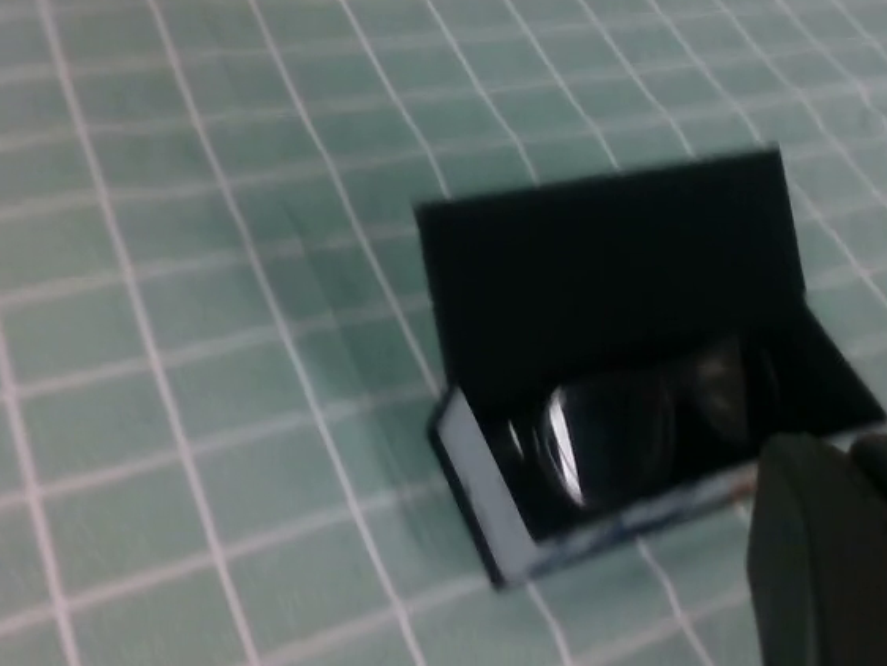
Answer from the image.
Prompt: Estimate the black lid located at (553, 280)'s real width, not how big it looks in the image. Measure in meters. Round it.
Response: About 0.07 m.

